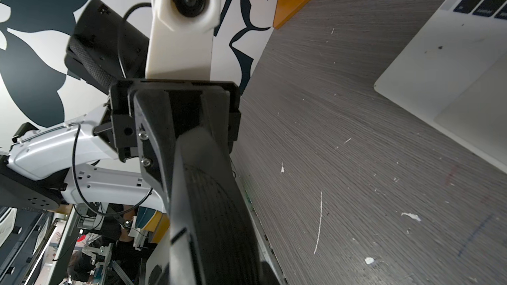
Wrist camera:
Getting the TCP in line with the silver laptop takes 22.4 centimetres to the right and 4.9 centimetres up.
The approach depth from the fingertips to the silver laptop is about 14.6 centimetres.
